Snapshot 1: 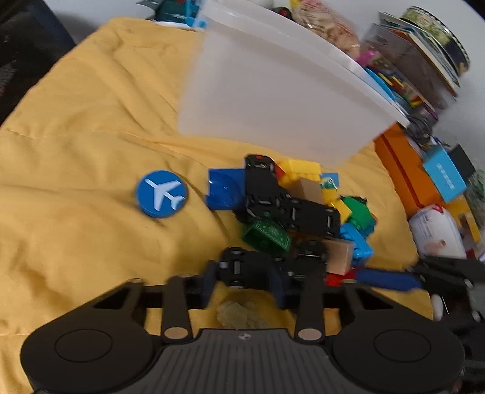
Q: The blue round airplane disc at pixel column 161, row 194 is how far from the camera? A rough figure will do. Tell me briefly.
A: Its depth is about 16 centimetres.
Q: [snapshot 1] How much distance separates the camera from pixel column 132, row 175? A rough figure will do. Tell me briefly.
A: 16 centimetres or so.
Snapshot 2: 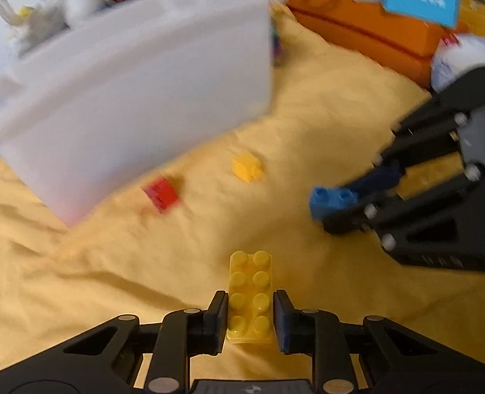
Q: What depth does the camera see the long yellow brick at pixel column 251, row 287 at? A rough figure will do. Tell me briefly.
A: 14 centimetres.
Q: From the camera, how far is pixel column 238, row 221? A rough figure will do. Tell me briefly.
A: I'd estimate 21 centimetres.
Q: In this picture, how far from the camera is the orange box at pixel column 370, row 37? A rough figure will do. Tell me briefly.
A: 34 centimetres or so.
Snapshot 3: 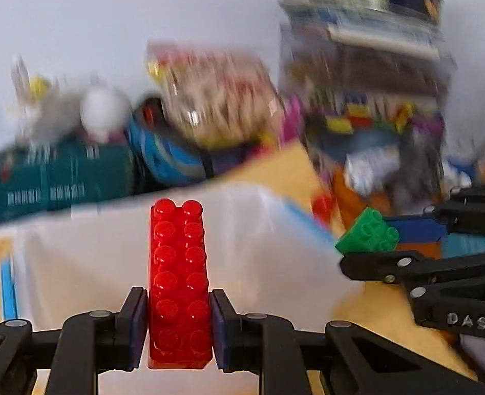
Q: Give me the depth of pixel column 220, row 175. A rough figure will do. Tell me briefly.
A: Close to 63 centimetres.
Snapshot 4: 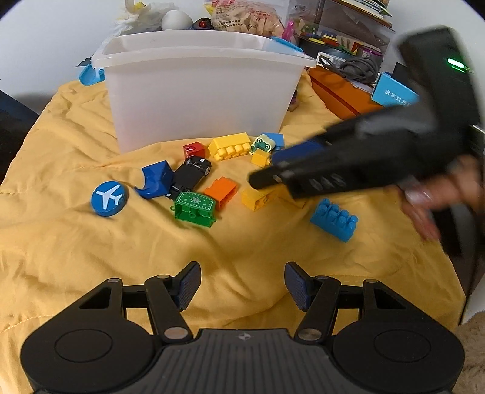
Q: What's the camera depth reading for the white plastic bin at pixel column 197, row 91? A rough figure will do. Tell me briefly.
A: Its depth is about 21 centimetres.
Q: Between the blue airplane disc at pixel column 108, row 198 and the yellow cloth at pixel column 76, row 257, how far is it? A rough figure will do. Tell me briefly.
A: About 6 centimetres apart.
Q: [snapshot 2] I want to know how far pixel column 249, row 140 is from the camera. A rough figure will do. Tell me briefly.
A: Maybe 26 centimetres.
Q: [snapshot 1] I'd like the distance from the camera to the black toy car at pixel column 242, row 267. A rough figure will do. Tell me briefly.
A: 13 centimetres or so.
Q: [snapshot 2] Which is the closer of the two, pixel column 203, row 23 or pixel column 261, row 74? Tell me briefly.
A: Pixel column 203, row 23, I think.
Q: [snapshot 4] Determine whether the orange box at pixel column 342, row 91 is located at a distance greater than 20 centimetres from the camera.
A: yes
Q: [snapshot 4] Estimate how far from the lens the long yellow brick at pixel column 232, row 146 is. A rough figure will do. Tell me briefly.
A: Depth: 25 centimetres.
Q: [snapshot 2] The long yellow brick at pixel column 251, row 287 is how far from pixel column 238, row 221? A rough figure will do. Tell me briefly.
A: 7 centimetres
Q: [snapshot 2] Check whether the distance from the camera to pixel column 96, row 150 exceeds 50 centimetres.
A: no
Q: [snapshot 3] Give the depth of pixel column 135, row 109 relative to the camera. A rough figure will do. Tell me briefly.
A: It's 65 centimetres away.
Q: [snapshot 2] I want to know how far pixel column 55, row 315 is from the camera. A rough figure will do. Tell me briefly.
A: The camera is 17 centimetres from pixel column 55, row 315.
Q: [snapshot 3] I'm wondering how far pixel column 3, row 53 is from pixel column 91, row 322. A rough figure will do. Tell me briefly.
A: That's roughly 68 centimetres.
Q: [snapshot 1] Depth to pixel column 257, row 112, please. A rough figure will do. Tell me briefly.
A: 19 centimetres from the camera.
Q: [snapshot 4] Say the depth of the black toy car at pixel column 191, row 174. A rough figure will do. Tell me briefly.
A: Its depth is about 22 centimetres.
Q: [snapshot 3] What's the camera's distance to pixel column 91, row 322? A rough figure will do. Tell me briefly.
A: Maybe 9 centimetres.
